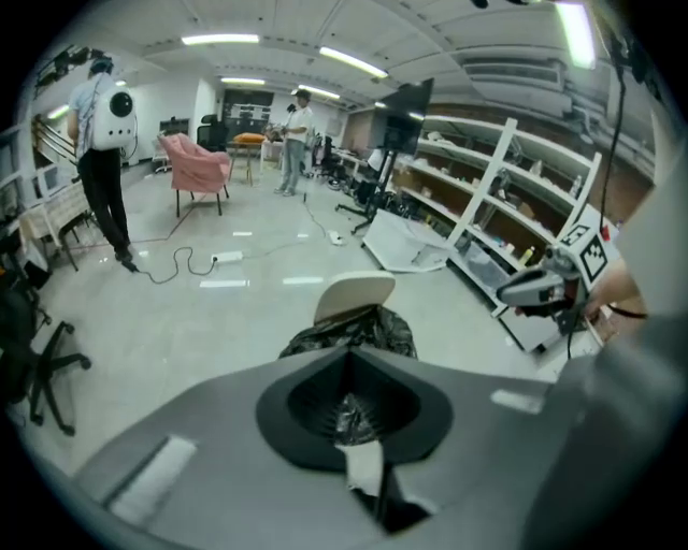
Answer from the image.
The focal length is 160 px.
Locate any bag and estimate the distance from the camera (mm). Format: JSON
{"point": [324, 335], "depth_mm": 380}

